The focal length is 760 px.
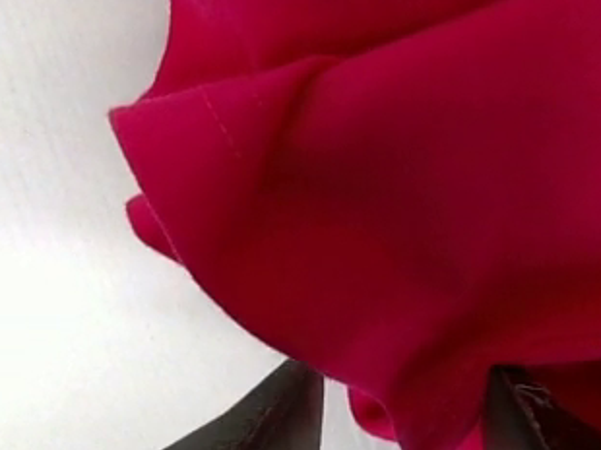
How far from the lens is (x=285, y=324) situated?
12.7cm

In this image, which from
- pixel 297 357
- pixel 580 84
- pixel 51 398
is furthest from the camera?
pixel 51 398

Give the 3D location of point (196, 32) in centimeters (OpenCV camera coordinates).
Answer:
(-1.7, -3.2, 13.3)

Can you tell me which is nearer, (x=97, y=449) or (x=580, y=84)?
(x=580, y=84)

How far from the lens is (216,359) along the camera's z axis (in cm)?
18.2

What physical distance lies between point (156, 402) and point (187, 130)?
0.096 metres

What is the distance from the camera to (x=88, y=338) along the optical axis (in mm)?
192

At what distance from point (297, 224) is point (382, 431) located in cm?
5.2

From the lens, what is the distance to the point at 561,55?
0.106 metres

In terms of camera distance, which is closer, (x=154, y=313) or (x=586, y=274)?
(x=586, y=274)

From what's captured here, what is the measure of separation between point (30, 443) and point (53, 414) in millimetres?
15

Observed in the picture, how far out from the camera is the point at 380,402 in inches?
5.26

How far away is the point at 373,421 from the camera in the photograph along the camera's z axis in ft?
0.492

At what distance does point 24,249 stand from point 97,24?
0.194ft

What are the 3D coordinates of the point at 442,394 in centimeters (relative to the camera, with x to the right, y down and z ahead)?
(2.5, 3.0, 12.9)

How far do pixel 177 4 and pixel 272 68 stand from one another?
0.82 inches

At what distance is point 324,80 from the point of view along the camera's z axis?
0.382 ft

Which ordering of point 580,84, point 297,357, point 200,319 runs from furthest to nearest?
point 200,319, point 297,357, point 580,84

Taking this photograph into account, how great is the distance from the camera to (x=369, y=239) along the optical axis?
0.123m

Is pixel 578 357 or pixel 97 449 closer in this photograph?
pixel 578 357

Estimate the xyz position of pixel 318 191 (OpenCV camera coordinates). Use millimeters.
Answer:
(3, -5, 122)

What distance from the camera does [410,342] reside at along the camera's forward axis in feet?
0.416

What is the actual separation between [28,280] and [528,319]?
122 millimetres
